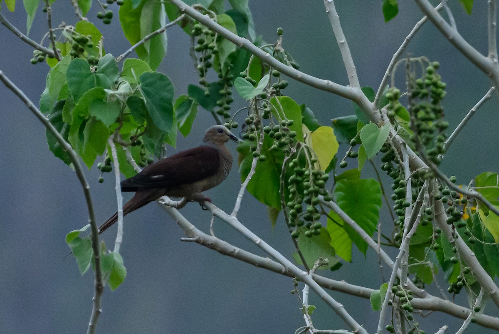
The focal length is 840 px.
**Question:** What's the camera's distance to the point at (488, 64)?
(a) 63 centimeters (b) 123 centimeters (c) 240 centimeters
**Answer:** (b) 123 centimeters

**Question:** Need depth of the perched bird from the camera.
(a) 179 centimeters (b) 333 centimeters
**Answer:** (a) 179 centimeters

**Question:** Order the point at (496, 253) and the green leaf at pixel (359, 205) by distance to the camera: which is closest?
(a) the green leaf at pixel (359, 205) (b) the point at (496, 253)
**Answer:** (b) the point at (496, 253)

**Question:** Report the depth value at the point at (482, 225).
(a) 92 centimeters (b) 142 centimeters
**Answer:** (b) 142 centimeters

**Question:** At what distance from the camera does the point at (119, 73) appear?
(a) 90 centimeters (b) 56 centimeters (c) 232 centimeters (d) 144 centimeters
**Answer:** (d) 144 centimeters

